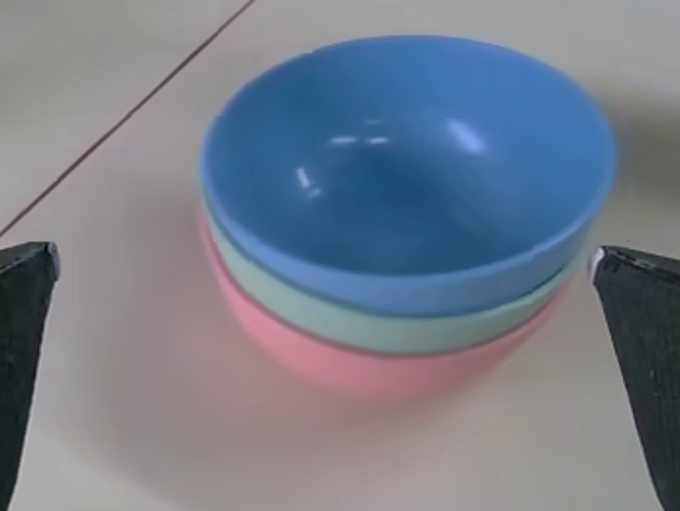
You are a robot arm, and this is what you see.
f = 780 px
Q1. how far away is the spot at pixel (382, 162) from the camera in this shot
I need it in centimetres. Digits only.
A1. 30.9

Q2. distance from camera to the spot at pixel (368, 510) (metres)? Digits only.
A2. 0.234

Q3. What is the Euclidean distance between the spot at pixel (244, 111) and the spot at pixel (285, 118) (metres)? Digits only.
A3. 0.022

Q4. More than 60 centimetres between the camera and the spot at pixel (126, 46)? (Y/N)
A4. N

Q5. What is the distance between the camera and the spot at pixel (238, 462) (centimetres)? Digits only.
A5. 23.9

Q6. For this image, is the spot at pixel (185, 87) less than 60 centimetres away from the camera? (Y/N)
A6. Y

